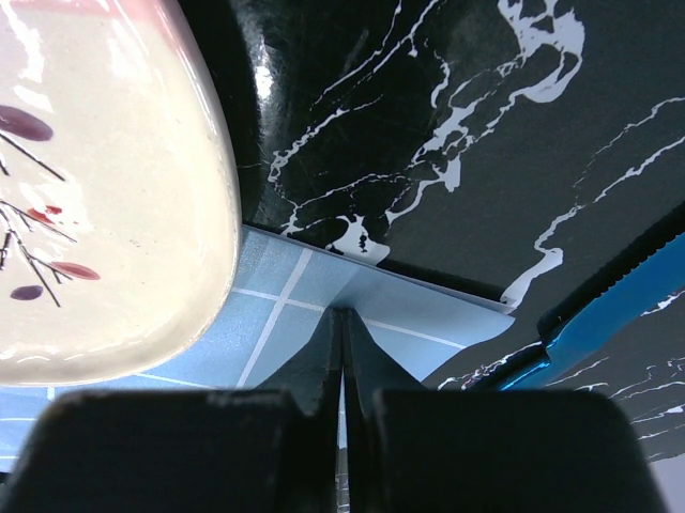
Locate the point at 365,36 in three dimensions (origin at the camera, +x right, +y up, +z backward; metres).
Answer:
(0.004, 0.043, -0.080)

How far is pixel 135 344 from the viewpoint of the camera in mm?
148

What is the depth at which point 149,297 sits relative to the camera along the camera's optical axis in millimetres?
131

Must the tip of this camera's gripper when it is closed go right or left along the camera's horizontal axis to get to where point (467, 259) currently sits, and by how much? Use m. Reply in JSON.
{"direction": "right", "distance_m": 0.038}

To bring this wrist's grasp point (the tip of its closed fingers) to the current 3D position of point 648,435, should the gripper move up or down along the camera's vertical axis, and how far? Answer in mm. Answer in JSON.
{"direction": "down", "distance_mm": 80}

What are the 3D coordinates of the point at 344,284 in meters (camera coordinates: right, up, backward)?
(-0.001, -0.008, -0.136)

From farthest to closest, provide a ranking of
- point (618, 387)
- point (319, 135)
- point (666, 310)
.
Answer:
point (618, 387)
point (666, 310)
point (319, 135)

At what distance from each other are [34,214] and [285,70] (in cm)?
7.5

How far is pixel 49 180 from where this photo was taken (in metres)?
0.10

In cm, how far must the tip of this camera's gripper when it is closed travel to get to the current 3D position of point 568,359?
9.0

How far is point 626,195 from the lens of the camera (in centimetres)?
10.7

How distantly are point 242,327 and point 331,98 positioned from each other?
0.319ft

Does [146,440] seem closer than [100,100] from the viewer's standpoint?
Yes

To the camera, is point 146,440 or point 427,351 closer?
point 146,440

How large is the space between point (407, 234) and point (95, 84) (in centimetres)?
8.1

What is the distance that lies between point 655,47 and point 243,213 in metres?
0.10

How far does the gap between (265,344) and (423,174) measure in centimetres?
9.7

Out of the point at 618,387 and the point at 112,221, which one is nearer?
the point at 112,221

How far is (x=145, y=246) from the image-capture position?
11.3 centimetres

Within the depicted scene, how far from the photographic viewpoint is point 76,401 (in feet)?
0.11

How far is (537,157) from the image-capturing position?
0.10 metres

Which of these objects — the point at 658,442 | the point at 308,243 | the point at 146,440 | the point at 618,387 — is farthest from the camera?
the point at 658,442

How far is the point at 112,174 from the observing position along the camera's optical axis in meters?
0.10

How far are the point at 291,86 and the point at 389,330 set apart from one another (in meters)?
0.10

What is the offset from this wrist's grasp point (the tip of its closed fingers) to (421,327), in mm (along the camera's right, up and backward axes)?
(29, -5, -5)

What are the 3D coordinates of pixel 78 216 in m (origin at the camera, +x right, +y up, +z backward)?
(-0.068, 0.011, -0.105)

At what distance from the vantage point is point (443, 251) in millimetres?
125
